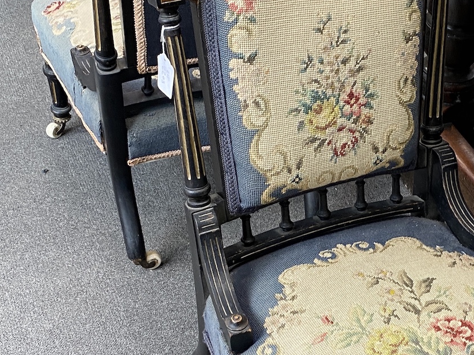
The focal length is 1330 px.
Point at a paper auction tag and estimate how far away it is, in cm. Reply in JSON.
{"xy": [165, 70], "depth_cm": 160.6}
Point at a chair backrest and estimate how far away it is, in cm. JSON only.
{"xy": [310, 35], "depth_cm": 153.8}
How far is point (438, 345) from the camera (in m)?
1.539
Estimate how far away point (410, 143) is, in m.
1.688
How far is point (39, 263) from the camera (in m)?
2.107
